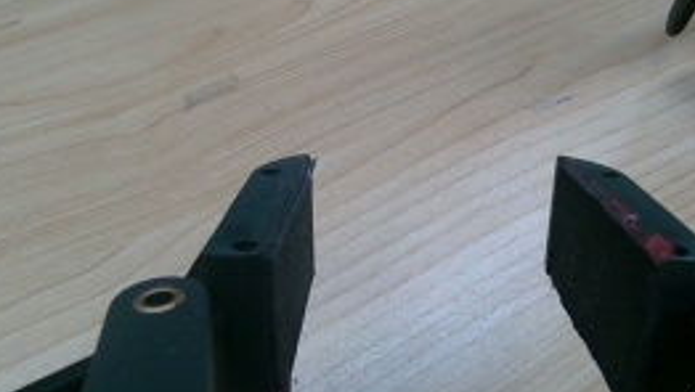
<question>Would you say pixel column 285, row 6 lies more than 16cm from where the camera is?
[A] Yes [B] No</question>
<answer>[A] Yes</answer>
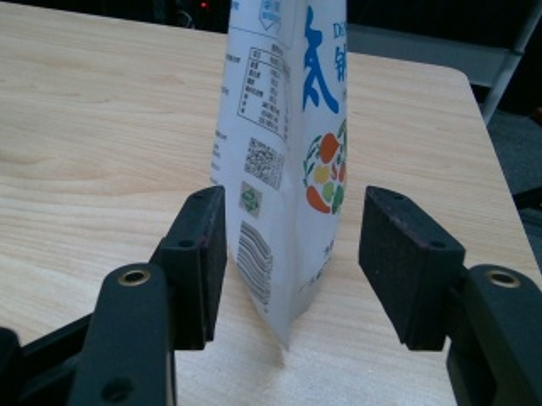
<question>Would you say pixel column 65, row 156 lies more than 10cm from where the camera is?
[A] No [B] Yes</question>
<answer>[B] Yes</answer>
